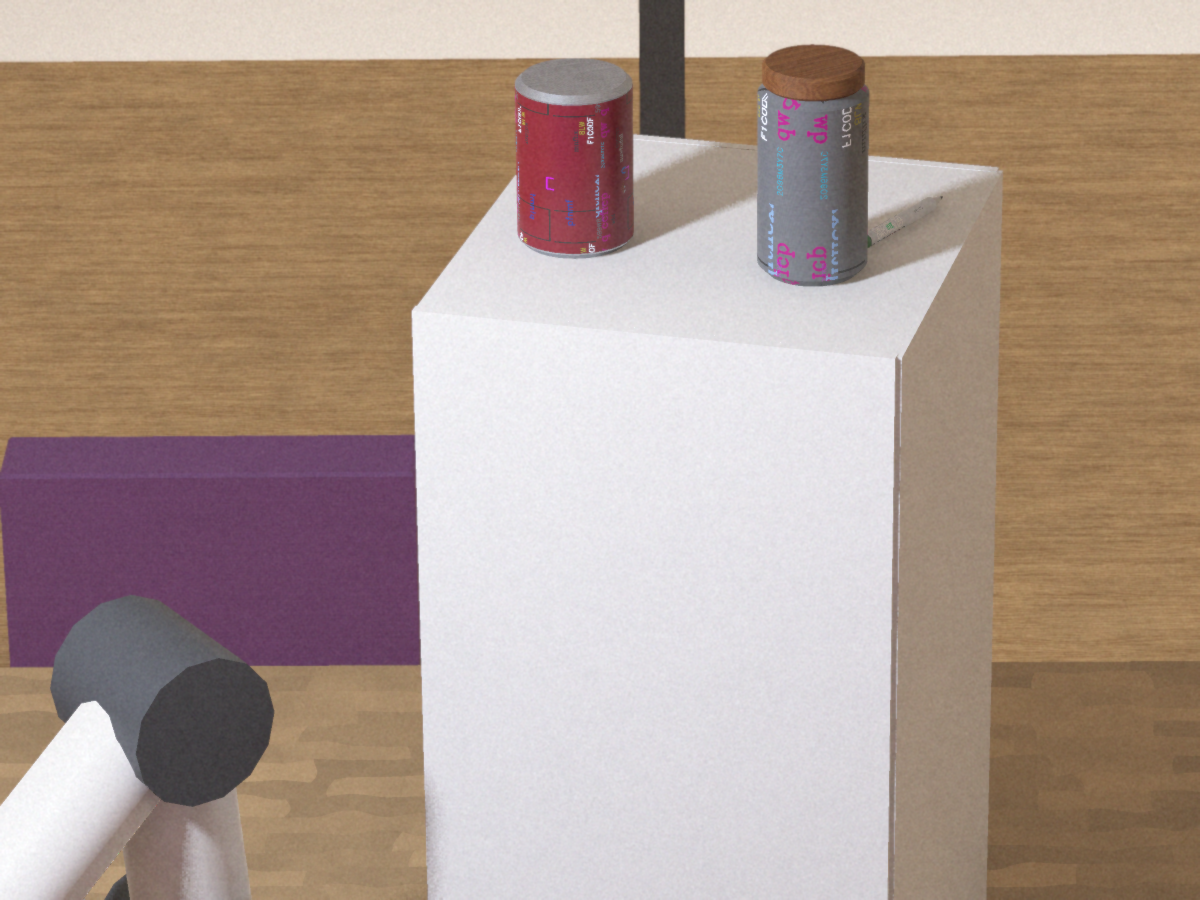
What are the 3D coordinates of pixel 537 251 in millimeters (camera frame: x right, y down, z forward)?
(-39, -125, 3451)

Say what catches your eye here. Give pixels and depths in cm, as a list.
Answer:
- jar (812, 165): 336.0 cm

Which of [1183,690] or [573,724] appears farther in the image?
[1183,690]

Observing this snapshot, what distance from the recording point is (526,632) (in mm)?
3445

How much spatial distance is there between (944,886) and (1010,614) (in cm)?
245.9

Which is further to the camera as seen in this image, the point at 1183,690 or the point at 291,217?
the point at 291,217

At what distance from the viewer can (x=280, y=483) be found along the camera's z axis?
586.6 cm

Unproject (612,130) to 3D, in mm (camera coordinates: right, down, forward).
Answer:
(8, -200, 3413)

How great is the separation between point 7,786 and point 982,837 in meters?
0.725

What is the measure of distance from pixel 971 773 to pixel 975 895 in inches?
4.33

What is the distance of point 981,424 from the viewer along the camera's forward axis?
3.591 metres

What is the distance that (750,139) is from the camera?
24.218 ft

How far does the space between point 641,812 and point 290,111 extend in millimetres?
4100

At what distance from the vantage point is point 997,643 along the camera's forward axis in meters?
6.015

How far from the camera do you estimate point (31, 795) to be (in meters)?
3.338

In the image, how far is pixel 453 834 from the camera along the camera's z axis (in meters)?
3.521

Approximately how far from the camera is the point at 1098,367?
6687mm

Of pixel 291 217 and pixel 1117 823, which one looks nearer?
pixel 1117 823
